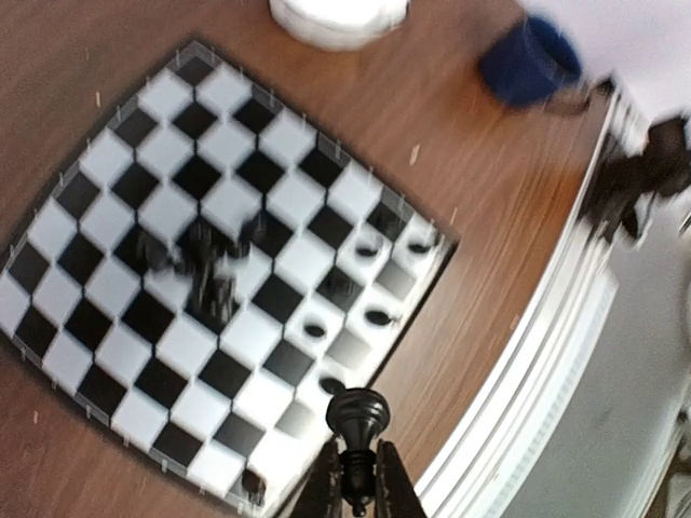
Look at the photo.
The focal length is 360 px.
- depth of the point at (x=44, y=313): 18cm
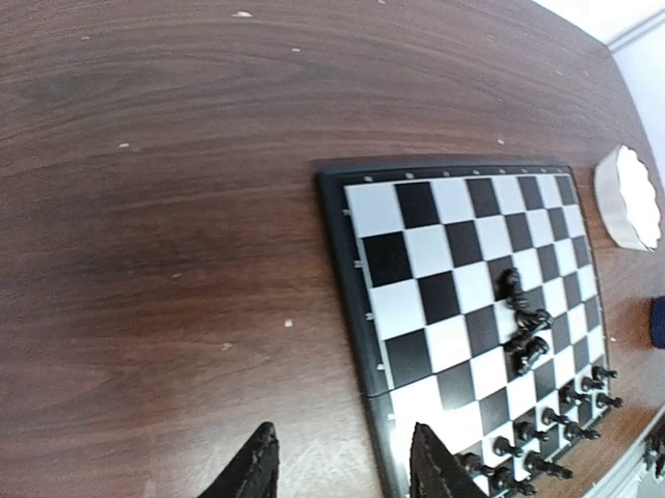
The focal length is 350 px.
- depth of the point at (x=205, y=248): 19cm
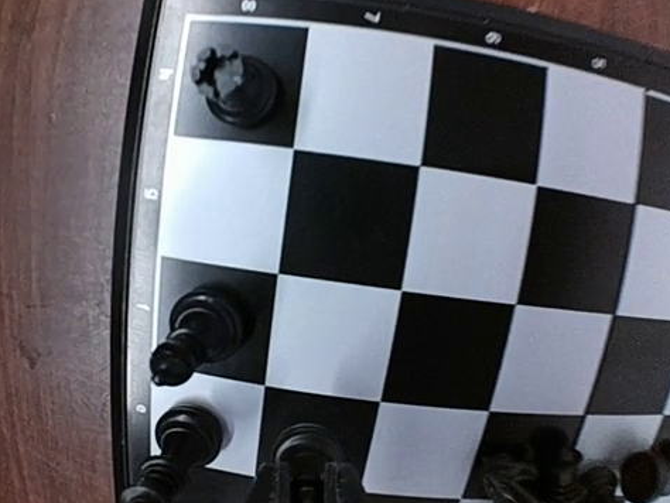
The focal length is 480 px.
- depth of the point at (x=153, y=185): 12cm
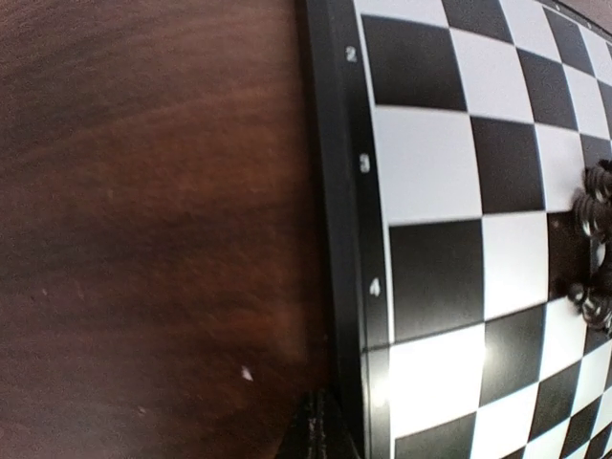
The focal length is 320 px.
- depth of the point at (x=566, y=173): 11cm
